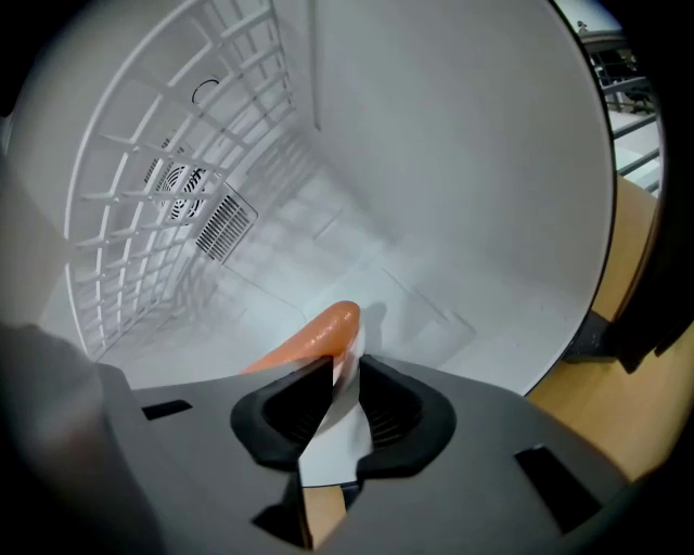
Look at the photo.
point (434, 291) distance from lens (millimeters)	108
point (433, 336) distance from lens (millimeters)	89
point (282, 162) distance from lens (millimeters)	164
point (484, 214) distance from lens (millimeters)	71
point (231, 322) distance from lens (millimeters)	230
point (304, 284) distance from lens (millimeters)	225
